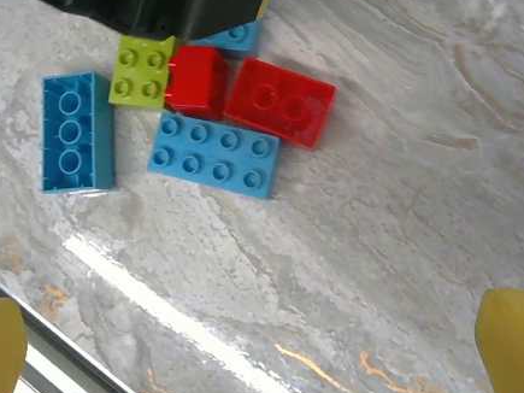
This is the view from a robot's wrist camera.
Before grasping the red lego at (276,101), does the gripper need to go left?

Nope

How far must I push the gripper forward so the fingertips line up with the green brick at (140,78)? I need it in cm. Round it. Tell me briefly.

Roughly 17cm.

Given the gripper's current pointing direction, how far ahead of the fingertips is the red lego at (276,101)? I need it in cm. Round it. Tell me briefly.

15cm from the fingertips.

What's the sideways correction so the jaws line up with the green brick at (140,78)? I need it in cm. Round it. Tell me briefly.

6cm to the left, approximately.

